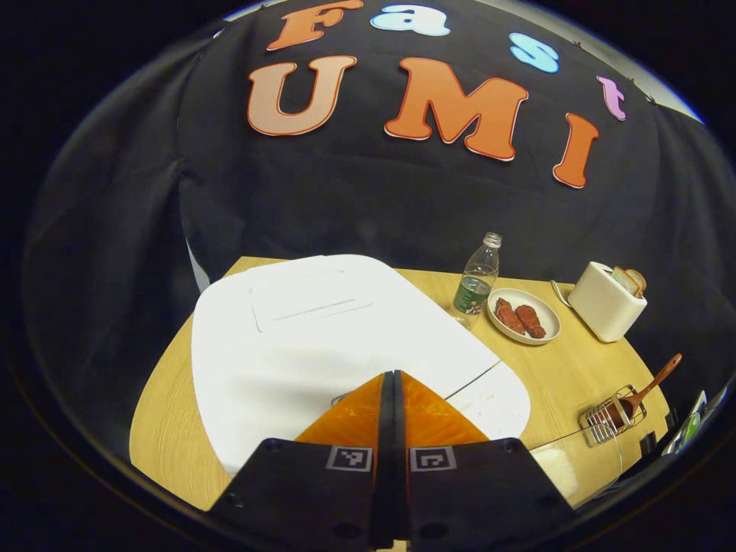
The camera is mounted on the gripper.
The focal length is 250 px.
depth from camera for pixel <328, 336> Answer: about 8.2 inches
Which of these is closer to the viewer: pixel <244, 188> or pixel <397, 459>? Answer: pixel <397, 459>
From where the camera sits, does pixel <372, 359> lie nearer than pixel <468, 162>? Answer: yes
